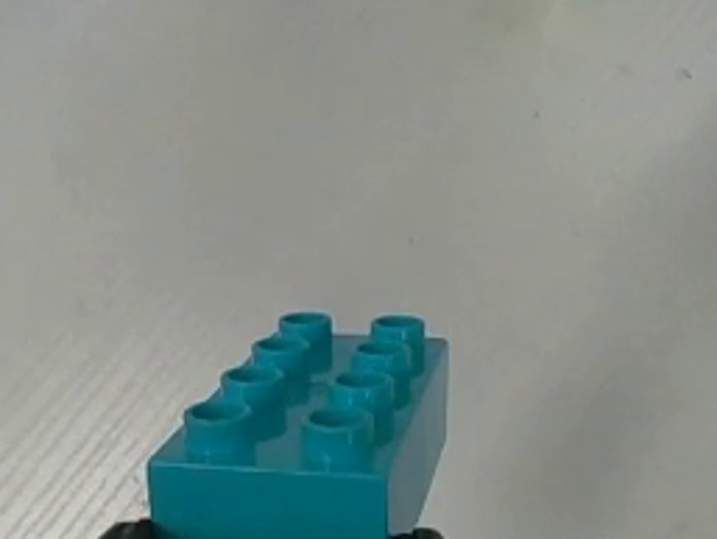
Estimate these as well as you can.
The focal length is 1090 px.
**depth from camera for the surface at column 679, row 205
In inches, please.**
The distance between the lens and the surface at column 679, row 205 is 12.2in.

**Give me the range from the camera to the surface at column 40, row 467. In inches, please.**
The estimated depth of the surface at column 40, row 467 from the camera is 12.0in.

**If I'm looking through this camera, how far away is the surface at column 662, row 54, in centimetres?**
Relative to the camera, the surface at column 662, row 54 sits at a depth of 32.3cm.

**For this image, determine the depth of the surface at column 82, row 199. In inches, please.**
The surface at column 82, row 199 is at a depth of 12.9in.

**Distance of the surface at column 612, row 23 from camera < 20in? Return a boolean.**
True

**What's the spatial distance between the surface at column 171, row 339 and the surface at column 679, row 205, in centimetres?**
The surface at column 171, row 339 and the surface at column 679, row 205 are 14.7cm apart.

